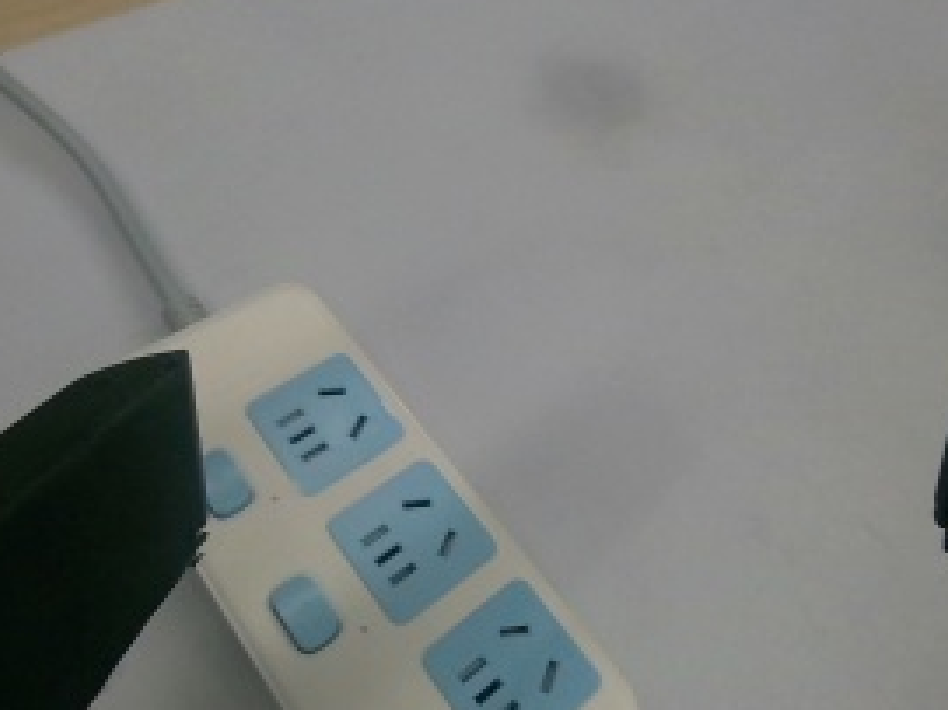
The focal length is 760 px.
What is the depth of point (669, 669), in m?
0.224
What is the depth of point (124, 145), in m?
0.299
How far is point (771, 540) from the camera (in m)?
0.252
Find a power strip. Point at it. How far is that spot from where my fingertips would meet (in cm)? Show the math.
Where the fingertips would meet: pixel (565, 376), depth ≈ 11.4 cm
Power strip: pixel (411, 631), depth ≈ 19.0 cm
Forward = object depth − fingertip depth = 19.0 − 11.4 = 7.6 cm
Right of the fingertips ≈ -3.2 cm
Down from the fingertips ≈ 6.9 cm
Total distance = √(forward² + right² + down²) = √(7.6² + (-3.2)² + 6.9²) = 10.8 cm
